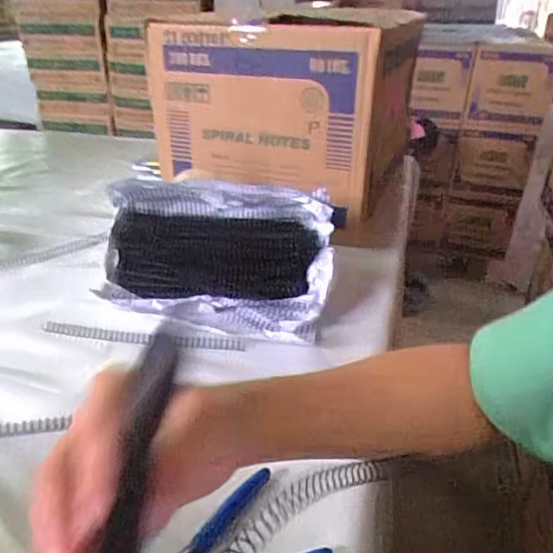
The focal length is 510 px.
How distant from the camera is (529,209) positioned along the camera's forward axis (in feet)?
6.736

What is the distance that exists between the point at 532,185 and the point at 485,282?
43.9cm

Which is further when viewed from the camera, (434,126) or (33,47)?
(33,47)

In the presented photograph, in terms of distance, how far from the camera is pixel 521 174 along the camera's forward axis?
1.950 m

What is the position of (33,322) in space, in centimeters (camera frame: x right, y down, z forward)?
(-27.7, 5.2, 58.0)

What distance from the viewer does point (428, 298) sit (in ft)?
7.008

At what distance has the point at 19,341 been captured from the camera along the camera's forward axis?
0.550 meters

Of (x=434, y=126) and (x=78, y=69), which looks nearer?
(x=434, y=126)

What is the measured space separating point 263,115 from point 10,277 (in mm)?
403

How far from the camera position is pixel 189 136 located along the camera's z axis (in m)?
0.751

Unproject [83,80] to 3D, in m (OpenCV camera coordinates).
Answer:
(-0.792, -0.806, 2.094)

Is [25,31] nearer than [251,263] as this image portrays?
No

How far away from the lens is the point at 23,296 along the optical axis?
2.080 feet

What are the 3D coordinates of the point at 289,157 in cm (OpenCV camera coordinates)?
(1.7, -16.4, 70.5)

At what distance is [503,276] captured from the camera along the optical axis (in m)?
2.158

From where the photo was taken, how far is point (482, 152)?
1845mm

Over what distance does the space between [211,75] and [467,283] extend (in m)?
1.780

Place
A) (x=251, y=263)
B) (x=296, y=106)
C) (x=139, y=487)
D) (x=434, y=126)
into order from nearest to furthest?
(x=139, y=487), (x=251, y=263), (x=296, y=106), (x=434, y=126)

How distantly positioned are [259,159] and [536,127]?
59.59 inches

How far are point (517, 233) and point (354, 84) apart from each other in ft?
5.472

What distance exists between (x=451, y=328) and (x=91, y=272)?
1.695 meters

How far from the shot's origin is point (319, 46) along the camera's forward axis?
0.630m

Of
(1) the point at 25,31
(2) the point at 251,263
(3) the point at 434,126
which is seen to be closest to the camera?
(2) the point at 251,263
